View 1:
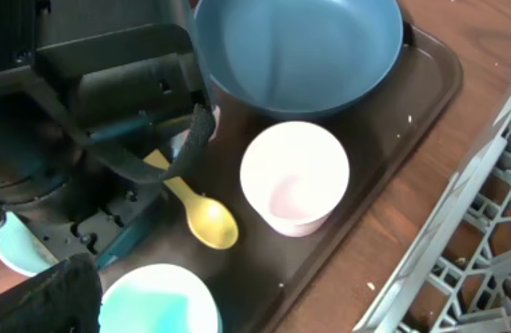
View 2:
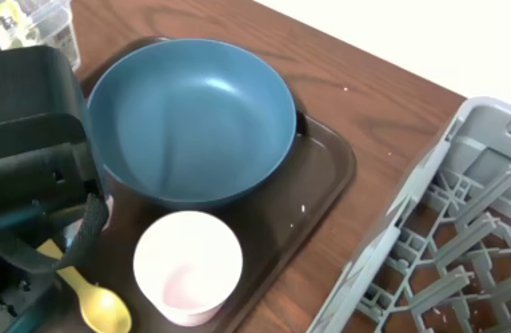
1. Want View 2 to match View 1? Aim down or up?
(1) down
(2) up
(1) down
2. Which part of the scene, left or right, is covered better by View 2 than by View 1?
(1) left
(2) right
(2) right
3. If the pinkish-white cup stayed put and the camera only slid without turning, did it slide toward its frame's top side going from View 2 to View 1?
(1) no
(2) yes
(1) no
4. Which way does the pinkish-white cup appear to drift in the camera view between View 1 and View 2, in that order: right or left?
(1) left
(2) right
(1) left
